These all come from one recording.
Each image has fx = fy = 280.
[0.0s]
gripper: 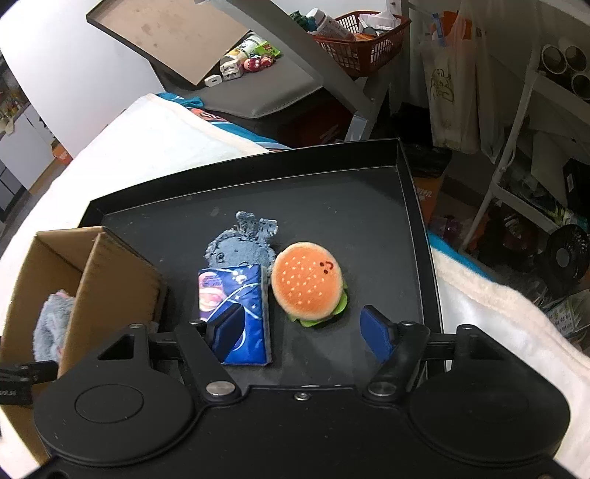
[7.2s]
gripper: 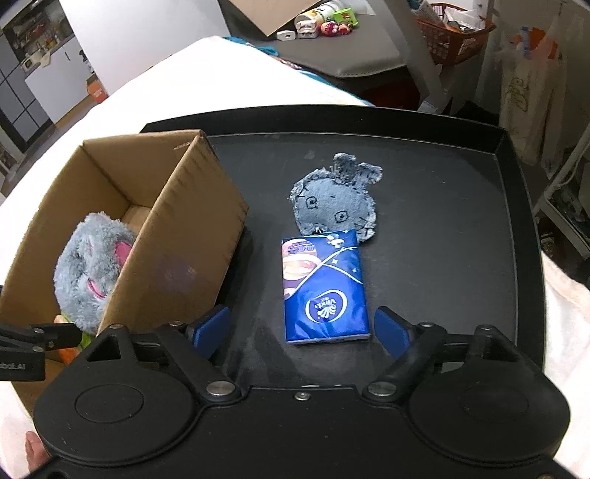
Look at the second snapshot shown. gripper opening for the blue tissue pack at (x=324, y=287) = 5 centimeters
